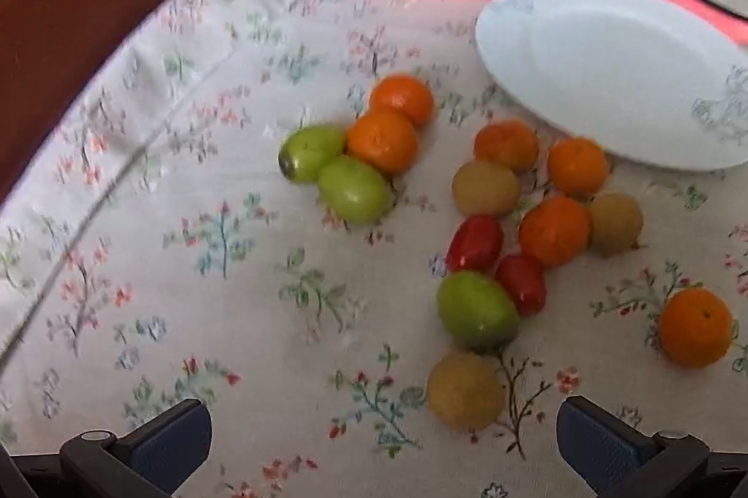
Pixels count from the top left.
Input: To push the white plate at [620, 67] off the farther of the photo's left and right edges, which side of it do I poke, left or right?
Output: right
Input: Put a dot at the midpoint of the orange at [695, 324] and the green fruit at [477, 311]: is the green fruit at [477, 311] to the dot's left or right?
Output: left
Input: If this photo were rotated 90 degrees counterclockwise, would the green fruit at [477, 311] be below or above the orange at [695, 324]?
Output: below
